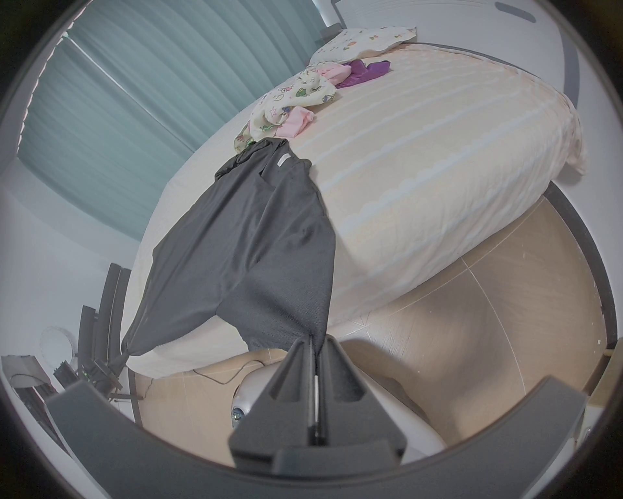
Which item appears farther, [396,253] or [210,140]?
[210,140]

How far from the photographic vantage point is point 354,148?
0.246 m

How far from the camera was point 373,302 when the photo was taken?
268mm

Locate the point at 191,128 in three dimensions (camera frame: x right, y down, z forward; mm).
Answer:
(-1113, -1131, 1144)

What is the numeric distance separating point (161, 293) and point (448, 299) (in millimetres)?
819

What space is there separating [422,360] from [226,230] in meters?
0.613

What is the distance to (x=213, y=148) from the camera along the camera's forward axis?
0.728 meters

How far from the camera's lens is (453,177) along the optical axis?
15.9cm

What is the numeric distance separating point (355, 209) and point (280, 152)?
246 mm

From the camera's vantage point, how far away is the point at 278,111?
0.337 meters

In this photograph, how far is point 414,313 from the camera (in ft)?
1.533

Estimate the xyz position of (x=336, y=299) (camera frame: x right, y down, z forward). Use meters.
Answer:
(0.035, 0.067, 0.228)

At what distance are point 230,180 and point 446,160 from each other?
1.454ft

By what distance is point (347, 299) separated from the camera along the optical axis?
235 millimetres

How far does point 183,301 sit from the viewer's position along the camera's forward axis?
27.5 centimetres

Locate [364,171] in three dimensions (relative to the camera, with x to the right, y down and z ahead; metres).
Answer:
(0.075, -0.111, 0.216)

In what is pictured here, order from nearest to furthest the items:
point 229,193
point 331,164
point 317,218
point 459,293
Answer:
point 317,218
point 331,164
point 229,193
point 459,293

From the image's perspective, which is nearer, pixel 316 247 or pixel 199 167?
pixel 316 247

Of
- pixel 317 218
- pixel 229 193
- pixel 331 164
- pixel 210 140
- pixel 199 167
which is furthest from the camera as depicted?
pixel 210 140

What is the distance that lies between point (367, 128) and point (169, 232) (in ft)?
2.133

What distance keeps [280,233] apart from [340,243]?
8.5 centimetres

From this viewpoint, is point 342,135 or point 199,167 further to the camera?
point 199,167

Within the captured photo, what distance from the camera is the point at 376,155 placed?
219 mm
